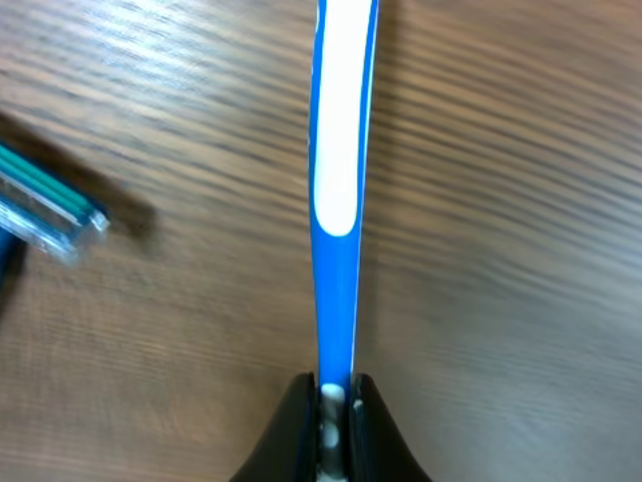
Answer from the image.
The surface at column 171, row 212 is how far from the camera in millimeters? Number only.
96
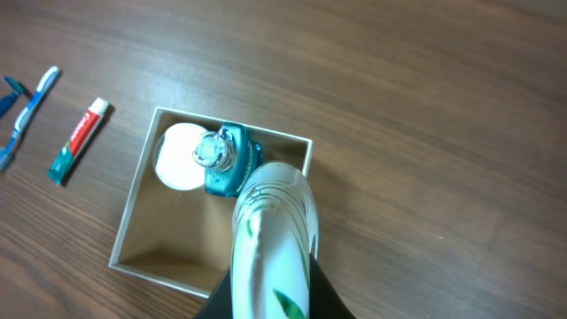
The surface at column 313, row 83 is how far from the camera in millimeters? Number only.
425
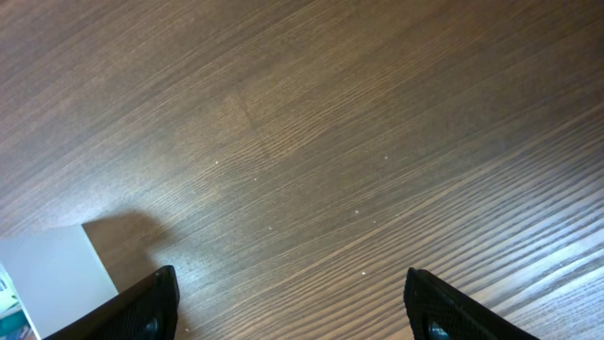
The surface at column 198, row 30 is how far from the camera in millimeters? Number only.
374
